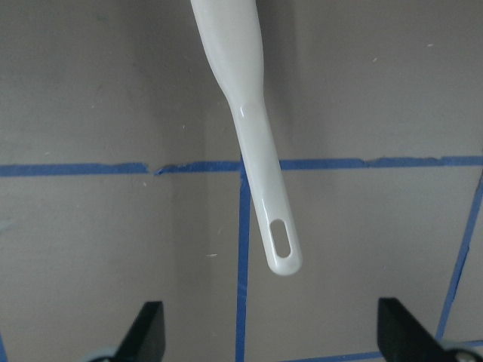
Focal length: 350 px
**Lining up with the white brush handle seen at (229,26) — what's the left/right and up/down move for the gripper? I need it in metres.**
For the TCP to aim directly at the white brush handle seen at (229,26), the required in-plane correction is 0.021 m to the left and 0.149 m up.

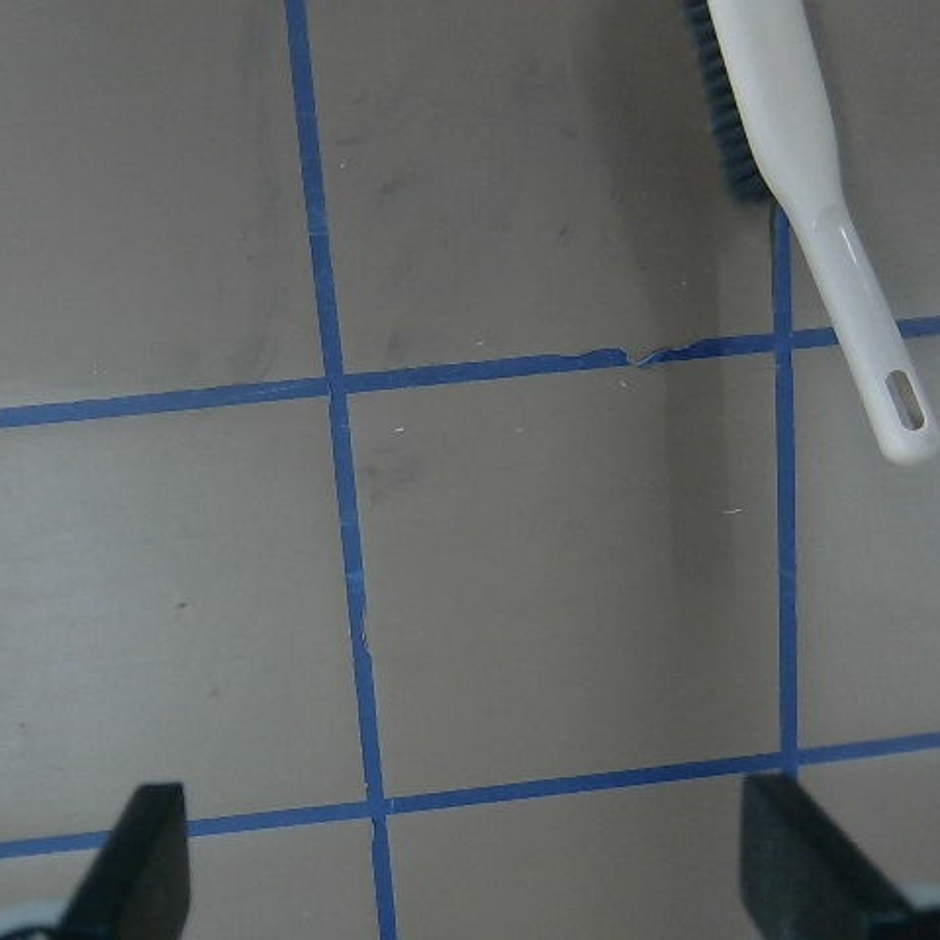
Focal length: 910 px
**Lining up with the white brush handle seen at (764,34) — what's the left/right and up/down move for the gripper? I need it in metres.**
For the TCP to aim directly at the white brush handle seen at (764,34), the required in-plane correction is 0.153 m to the right and 0.229 m up.

